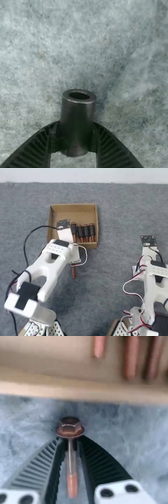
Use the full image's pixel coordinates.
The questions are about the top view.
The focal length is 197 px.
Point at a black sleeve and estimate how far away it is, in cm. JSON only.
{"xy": [78, 115], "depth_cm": 10.0}
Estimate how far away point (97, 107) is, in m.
0.124
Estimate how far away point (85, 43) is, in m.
0.116
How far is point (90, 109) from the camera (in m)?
0.102
